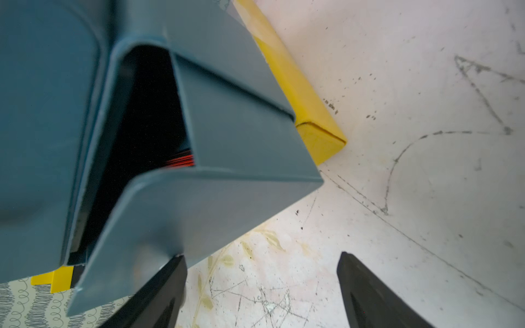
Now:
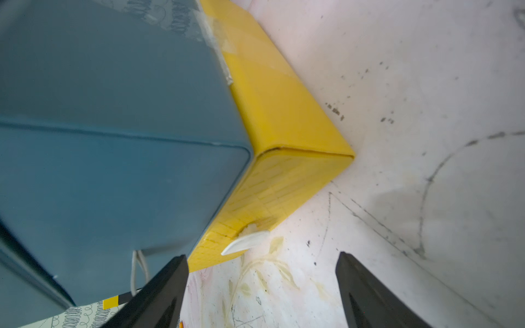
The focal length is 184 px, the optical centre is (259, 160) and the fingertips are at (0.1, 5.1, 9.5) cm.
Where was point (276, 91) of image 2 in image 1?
[295, 81]
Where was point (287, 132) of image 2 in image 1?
[312, 112]
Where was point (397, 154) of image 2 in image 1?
[376, 142]
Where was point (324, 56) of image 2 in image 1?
[325, 60]
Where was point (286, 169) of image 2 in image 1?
[307, 142]
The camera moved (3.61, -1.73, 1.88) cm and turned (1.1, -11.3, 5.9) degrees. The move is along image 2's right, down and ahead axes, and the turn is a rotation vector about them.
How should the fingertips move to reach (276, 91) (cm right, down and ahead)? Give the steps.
Same point in image 1: (295, 81)
Lens distortion: small
Without the rotation = (295, 81) rotated by (-1.1, 11.3, -5.9) degrees = (325, 76)
Shift in x = 325 - 276 = 49 px
Pixels from centre = 325 - 259 = 66 px
Depth = (focal length * move right - pixels from centre * move ahead) / shift = (184 * 3.61 - 66 * 1.88) / 49 = (664.24 - 124.08) / 49 = 540.16 / 49 = 11.0 cm
Right of the camera ≈ 1.0 cm
Down from the camera ≈ -3.8 cm
Offset = (right, down, depth) - fingertips = (1.0, -3.8, 11.0) - (0.1, 5.1, 9.5) = (0.9, -8.9, 1.5) cm
Between the fingers? no
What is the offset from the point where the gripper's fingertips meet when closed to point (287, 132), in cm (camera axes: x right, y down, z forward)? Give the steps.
Same point in image 1: (312, 112)
Lens distortion: small
Without the rotation = (312, 112) rotated by (-1.1, 11.3, -5.9) degrees = (348, 105)
Shift in x = 348 - 287 = 61 px
Pixels from centre = 348 - 259 = 89 px
Depth = (focal length * move right - pixels from centre * move ahead) / shift = (184 * 3.61 - 89 * 1.88) / 61 = (664.24 - 167.32) / 61 = 496.92 / 61 = 8.1 cm
Right of the camera = (x - centre x) * depth / focal length = (287 - 259) * 8.1 / 184 = 1.2 cm
Down from the camera = (y - centre y) * depth / focal length = (132 - 160) * 8.1 / 184 = -1.2 cm
Offset = (right, down, depth) - fingertips = (1.2, -1.2, 8.1) - (0.1, 5.1, 9.5) = (1.1, -6.3, -1.4) cm
Between the fingers? no
